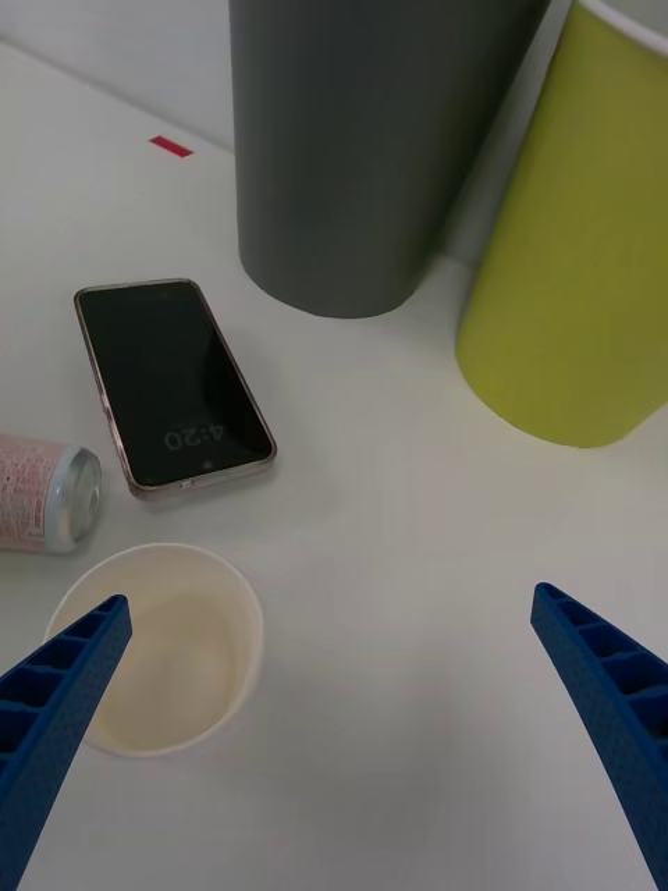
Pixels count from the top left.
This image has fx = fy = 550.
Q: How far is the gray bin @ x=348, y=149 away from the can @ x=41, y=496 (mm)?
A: ~252 millimetres
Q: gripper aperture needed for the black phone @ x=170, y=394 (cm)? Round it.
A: ~8 centimetres
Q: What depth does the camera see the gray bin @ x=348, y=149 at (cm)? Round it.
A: ~32 centimetres
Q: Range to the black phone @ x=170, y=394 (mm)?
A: ~305 millimetres
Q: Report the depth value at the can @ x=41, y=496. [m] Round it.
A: ~0.24 metres
